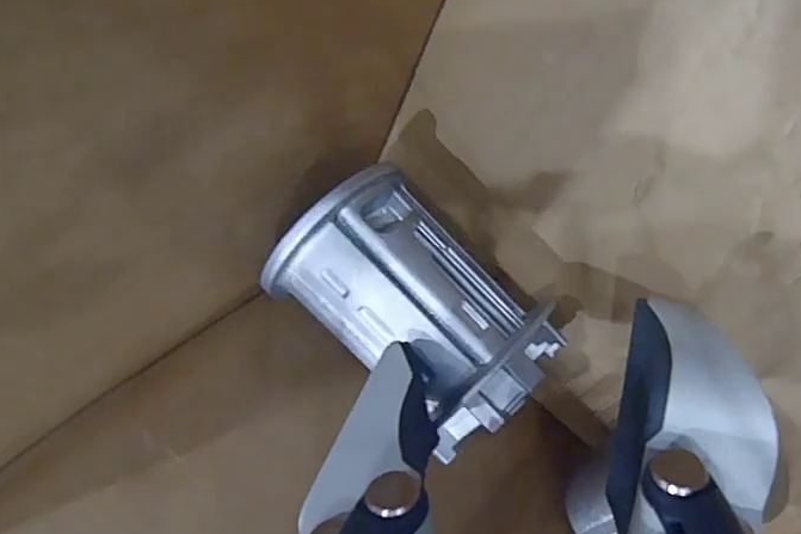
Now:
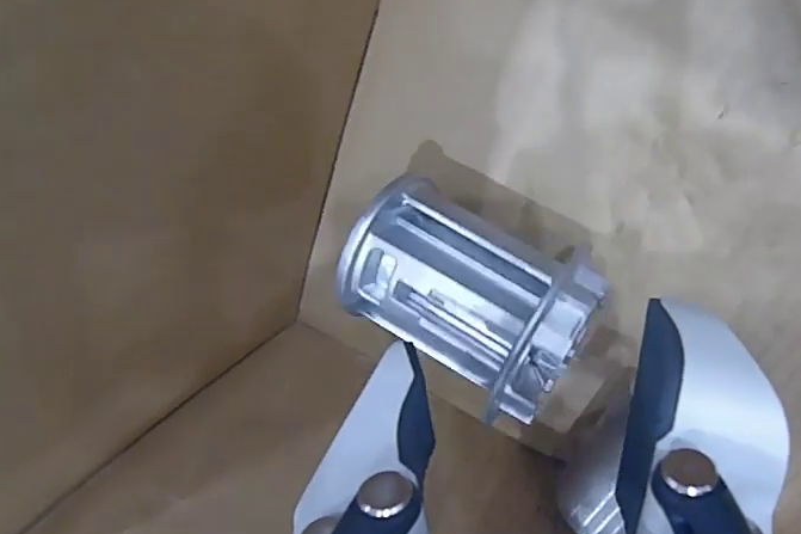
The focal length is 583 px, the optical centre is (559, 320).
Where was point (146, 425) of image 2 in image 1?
[155, 354]
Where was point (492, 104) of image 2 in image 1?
[632, 39]
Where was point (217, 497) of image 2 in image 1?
[222, 453]
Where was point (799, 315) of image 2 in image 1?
out of view
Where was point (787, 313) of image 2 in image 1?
out of view
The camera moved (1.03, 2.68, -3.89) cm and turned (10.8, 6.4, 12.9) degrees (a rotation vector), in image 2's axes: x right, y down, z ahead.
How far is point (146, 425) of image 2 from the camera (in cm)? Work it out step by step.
Same point in image 1: (155, 354)
Lens distortion: small
With the camera's turn undone = (155, 354) rotated by (-10.8, -6.4, -12.9) degrees = (62, 586)
Parallax in y = 586 − 425 = 161 px
Pixels from centre = 586 − 320 = 266 px
Depth = (focal length × move down − pixels from centre × move ahead) / parallax = (583 × 2.68 − 266 × (-3.89)) / 161 = (1562.44 − (-1034.74)) / 161 = 2597.18 / 161 = 16.1 cm
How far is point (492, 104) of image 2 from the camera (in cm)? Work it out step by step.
Same point in image 1: (632, 39)
Lens distortion: small
With the camera's turn undone = (632, 39) rotated by (-10.8, -6.4, -12.9) degrees = (516, 163)
Parallax in y = 163 − 104 = 59 px
Pixels from centre = 163 − 320 = -157 px
Depth = (focal length × move down − pixels from centre × move ahead) / parallax = (583 × 2.68 − (-157) × (-3.89)) / 59 = (1562.44 − 610.73) / 59 = 951.71 / 59 = 16.1 cm
